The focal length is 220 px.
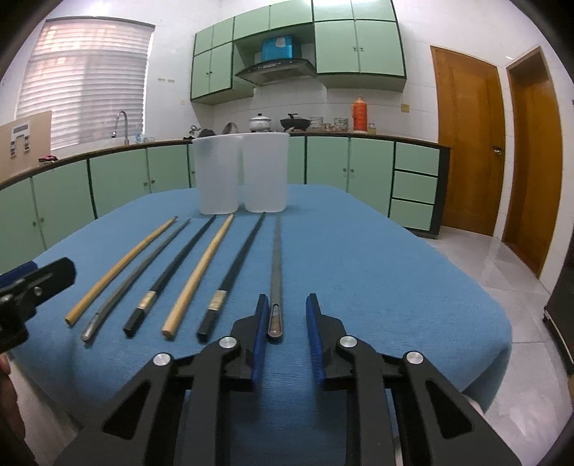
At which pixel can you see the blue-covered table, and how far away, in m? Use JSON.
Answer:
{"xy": [377, 272], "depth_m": 0.172}

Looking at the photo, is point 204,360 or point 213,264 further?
point 213,264

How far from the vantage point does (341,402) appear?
0.075 m

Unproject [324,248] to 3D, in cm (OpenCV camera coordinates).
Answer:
(3.7, 0.4, 21.8)

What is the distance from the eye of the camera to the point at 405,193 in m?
1.540

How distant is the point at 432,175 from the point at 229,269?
70.19 inches

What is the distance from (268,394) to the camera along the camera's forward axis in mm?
80

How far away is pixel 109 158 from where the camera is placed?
3.365ft

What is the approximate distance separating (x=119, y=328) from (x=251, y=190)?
0.266 m

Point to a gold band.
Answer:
[217,300]

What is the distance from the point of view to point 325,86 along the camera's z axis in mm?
1809

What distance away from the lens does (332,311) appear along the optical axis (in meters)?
0.131

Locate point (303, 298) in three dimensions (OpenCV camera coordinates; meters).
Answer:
(0.011, 0.036, 0.144)

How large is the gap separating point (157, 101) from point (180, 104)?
349 millimetres

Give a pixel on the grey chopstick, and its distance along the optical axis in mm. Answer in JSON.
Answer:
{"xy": [276, 272], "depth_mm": 172}

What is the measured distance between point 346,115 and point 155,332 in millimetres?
2399

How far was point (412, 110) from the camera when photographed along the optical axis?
1.643m

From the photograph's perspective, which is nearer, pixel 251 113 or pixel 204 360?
pixel 204 360

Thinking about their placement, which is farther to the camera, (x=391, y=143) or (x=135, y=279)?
(x=391, y=143)

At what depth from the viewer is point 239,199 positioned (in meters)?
0.362
